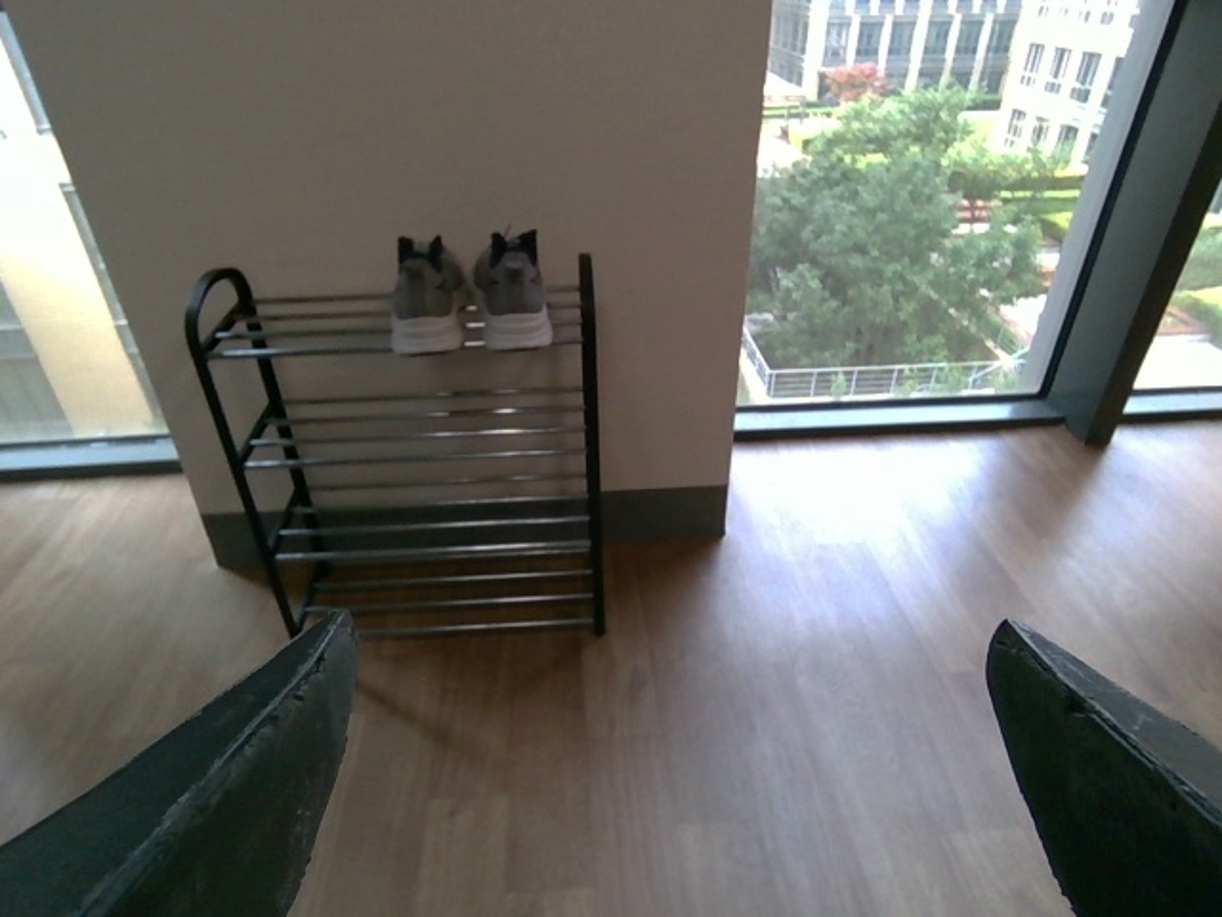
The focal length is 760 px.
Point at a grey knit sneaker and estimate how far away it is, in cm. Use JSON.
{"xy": [516, 319], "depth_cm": 93.6}
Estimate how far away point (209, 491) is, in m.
1.229
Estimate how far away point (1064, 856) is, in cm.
8.5
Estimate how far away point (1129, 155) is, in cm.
138.8
